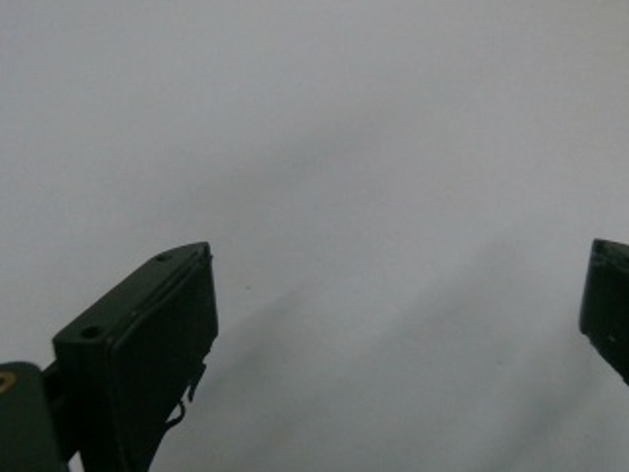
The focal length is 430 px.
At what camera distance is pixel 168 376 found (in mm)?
78

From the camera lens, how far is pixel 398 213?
137 mm

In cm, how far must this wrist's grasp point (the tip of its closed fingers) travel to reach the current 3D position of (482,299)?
3.2

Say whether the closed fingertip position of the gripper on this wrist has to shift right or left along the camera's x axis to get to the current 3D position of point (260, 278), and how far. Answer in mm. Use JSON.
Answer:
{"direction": "left", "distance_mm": 36}

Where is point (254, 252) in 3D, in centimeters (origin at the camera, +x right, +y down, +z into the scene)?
(-1.8, 0.5, 13.4)

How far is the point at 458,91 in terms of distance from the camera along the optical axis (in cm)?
16.2

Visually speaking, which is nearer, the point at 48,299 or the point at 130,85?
the point at 48,299

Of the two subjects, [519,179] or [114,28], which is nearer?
[519,179]

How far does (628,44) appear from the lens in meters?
0.169

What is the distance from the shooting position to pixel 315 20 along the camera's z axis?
189 mm

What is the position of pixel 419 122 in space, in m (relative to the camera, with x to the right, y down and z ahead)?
(0.039, -0.042, 0.155)

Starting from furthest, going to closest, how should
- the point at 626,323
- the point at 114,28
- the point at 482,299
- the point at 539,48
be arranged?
the point at 114,28
the point at 539,48
the point at 482,299
the point at 626,323

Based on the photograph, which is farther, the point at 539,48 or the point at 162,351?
the point at 539,48

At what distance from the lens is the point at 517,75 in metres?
0.164

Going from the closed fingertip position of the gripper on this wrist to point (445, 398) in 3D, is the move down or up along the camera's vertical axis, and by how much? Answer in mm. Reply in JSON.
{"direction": "down", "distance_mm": 35}

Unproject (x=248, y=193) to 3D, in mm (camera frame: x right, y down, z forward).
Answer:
(-22, -14, 145)

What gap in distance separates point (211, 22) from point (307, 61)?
51 millimetres

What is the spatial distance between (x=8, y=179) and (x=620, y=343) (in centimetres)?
18.4

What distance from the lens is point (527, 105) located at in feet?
0.512

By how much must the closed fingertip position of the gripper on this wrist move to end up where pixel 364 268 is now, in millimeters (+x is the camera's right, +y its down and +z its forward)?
(-5, 2, 16)

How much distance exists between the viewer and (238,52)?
7.15 inches

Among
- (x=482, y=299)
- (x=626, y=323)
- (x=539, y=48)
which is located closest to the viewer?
(x=626, y=323)

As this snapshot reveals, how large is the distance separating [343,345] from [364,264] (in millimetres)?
25

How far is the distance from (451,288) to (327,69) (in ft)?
0.337

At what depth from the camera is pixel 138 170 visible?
154 mm

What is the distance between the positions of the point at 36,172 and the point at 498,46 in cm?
18.4
